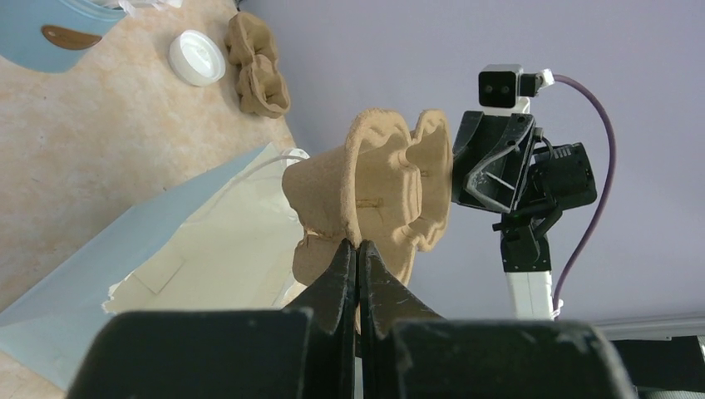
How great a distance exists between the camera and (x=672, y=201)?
2.357 ft

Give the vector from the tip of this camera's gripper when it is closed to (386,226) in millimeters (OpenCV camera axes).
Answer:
(17, -3, 73)

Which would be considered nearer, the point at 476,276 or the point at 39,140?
the point at 39,140

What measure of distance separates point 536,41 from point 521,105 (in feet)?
1.313

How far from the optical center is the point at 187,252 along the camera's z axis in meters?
0.561

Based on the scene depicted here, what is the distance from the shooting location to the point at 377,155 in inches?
8.19

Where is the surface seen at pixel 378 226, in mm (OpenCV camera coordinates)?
(12, 16, 221)

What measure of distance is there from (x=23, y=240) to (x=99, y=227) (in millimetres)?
77

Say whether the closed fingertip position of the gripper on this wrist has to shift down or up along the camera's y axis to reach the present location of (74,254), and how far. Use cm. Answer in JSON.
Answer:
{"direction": "down", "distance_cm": 4.8}

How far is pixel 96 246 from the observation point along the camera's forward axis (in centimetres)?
41.9

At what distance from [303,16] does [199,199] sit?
26.38 inches

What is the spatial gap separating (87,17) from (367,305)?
0.484m

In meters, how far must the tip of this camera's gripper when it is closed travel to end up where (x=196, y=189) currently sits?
0.260

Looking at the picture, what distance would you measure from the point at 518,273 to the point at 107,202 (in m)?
0.550

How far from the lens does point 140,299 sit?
482mm

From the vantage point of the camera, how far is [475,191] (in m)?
0.308

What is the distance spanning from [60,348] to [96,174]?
248 mm

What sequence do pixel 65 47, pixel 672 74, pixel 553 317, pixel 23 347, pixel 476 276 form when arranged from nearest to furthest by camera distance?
pixel 553 317 → pixel 23 347 → pixel 65 47 → pixel 672 74 → pixel 476 276

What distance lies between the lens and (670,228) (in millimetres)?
737

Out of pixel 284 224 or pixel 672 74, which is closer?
pixel 284 224

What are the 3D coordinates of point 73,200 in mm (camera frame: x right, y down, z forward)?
(-358, 1, 446)

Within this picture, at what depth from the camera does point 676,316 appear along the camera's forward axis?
0.805 m

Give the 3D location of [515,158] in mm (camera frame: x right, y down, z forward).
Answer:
(153, -40, 351)

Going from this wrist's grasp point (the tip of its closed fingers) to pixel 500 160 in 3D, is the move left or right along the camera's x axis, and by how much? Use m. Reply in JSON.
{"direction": "right", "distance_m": 0.135}

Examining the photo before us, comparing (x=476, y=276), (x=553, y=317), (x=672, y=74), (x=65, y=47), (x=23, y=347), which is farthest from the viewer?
(x=476, y=276)

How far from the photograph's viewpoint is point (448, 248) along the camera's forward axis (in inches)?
35.40

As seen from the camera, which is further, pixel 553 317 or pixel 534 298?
pixel 534 298
